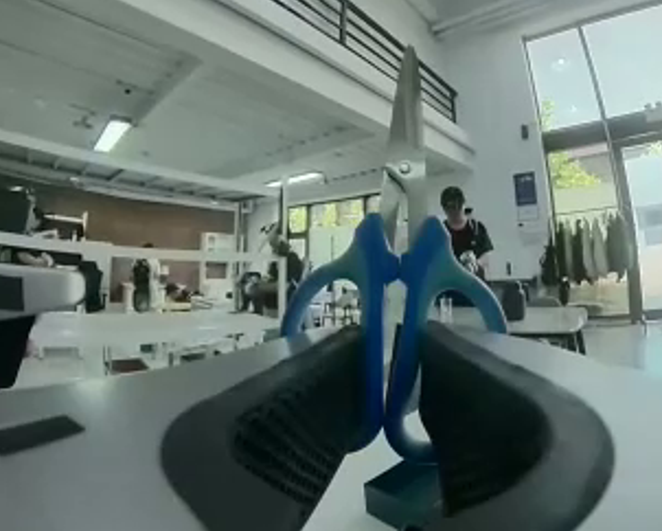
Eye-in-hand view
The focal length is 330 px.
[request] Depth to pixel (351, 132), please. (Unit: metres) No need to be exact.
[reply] ~3.5 meters
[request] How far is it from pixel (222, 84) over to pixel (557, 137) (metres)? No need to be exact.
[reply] ~4.2 meters
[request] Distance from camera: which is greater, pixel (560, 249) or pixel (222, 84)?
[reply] Pixel (560, 249)
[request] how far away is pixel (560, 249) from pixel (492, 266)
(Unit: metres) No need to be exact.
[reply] ~1.0 meters
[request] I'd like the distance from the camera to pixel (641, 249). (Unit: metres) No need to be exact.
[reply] ~3.0 meters
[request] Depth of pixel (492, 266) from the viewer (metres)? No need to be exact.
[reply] ~4.1 meters
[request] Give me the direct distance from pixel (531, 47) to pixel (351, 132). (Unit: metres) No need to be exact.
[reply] ~3.2 meters
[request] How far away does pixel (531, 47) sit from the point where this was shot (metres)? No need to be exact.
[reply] ~3.6 meters
